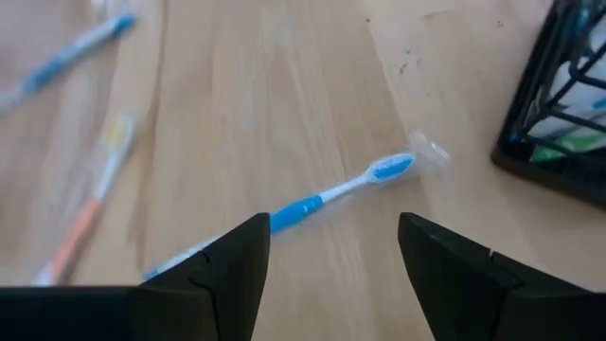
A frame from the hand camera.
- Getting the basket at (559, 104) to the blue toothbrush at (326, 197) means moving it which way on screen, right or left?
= left
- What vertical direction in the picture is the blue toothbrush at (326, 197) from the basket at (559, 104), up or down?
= down
